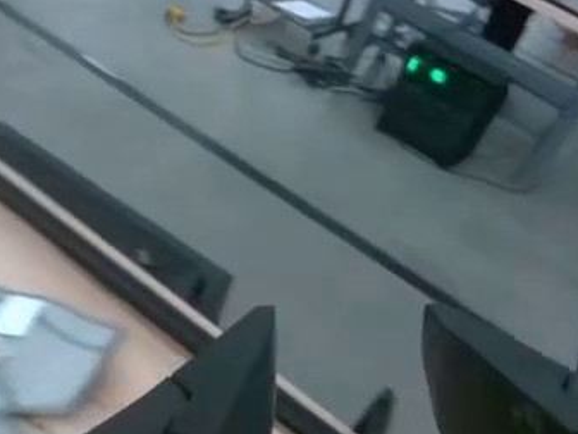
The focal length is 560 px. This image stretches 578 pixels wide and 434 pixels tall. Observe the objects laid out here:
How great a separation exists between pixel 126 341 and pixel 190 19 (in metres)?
2.988

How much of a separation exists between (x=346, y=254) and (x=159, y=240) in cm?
118.8

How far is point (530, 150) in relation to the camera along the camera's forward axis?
3.297m

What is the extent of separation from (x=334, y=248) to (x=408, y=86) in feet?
3.686

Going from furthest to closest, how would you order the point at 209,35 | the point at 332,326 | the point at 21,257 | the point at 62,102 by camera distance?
the point at 209,35 > the point at 62,102 > the point at 332,326 > the point at 21,257

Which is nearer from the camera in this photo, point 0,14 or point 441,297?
point 441,297

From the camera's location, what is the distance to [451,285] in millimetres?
2182

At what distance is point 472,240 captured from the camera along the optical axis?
8.069 feet

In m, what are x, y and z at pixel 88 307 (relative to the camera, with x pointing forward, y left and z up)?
(0.565, 0.203, -0.092)

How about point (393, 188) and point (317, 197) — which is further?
point (393, 188)

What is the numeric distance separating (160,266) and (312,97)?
85.85 inches

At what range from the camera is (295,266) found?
6.490 ft

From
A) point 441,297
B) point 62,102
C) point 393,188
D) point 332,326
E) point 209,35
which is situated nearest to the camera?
point 332,326

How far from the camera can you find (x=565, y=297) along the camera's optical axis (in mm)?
2364

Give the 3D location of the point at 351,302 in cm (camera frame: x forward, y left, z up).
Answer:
(192.9, -21.8, -29.6)

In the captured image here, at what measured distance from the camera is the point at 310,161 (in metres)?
2.524

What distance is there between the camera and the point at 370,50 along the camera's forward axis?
339.1cm

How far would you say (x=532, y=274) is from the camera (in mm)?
2414

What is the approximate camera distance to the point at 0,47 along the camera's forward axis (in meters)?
2.467

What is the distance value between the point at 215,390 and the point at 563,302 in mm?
2577

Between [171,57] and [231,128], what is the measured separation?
62.1 centimetres

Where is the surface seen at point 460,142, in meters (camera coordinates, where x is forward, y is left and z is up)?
(2.769, -0.851, 0.370)

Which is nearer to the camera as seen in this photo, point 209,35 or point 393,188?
point 393,188
